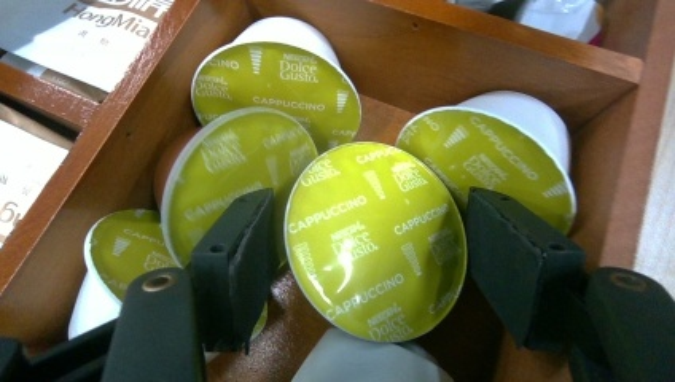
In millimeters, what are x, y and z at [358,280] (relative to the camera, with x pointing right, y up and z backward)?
(5, -19, -74)

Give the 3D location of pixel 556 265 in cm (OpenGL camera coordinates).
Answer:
(3.8, -1.3, -6.0)

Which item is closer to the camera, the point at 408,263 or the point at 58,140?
the point at 408,263

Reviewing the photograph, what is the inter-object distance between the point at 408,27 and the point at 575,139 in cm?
6.2

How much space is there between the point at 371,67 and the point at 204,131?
0.064m

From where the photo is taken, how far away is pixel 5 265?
0.262ft

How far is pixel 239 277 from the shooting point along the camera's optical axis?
0.217 feet

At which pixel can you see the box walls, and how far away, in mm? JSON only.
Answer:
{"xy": [510, 54], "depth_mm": 95}

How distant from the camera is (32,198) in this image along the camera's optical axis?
0.102 metres

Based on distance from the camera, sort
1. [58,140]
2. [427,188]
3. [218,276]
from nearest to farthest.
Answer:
[218,276] → [427,188] → [58,140]

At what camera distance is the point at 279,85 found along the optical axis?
0.336 ft

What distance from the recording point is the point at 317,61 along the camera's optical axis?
3.82 inches

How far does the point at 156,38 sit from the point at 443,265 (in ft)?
0.324

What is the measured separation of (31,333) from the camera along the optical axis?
0.286 feet

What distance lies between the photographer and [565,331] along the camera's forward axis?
0.207 feet

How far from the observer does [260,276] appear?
77 mm

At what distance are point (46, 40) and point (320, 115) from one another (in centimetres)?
9.2

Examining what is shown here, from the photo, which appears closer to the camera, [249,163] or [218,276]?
[218,276]
